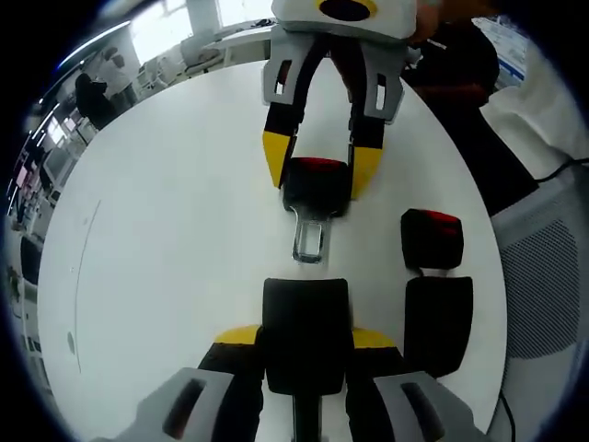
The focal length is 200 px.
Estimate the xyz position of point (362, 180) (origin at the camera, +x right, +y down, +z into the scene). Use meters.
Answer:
(0.046, -0.042, 0.140)

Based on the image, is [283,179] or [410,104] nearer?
[283,179]

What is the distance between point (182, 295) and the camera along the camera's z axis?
0.433 ft

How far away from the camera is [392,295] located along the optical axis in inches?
5.20

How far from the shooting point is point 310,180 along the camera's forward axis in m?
0.140

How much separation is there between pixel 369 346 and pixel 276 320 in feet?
0.162

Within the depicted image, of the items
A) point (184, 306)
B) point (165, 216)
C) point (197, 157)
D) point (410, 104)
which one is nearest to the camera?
point (184, 306)

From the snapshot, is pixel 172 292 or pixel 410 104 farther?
pixel 410 104

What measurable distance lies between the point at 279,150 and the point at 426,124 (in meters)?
0.251

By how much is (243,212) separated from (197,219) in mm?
45

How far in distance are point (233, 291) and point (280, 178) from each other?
94 millimetres

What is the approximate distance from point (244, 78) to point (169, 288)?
38.0cm

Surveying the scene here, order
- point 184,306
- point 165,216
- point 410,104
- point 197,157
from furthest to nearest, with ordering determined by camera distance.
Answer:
1. point 410,104
2. point 197,157
3. point 165,216
4. point 184,306

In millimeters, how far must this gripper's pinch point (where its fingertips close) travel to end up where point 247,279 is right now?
55

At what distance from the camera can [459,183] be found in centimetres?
17.6

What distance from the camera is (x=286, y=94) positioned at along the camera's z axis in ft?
0.361

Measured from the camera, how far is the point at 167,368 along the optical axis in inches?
4.12

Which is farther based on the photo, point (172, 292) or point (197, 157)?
point (197, 157)

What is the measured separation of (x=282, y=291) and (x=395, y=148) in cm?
19.8

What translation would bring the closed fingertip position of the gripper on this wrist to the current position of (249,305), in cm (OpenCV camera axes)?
(-4.1, -0.8, 1.5)

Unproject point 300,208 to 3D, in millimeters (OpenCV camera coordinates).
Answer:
(-1, -19, 142)

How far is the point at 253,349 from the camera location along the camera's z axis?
0.258ft

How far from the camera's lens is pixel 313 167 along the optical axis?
0.143 m

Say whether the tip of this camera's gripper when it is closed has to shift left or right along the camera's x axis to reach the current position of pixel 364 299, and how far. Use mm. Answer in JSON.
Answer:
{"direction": "right", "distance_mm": 42}

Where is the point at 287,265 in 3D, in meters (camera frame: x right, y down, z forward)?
(-0.010, 0.023, 0.142)

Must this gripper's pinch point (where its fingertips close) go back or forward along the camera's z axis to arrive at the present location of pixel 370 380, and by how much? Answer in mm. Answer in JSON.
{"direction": "back", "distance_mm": 62}

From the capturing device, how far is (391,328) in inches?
4.81
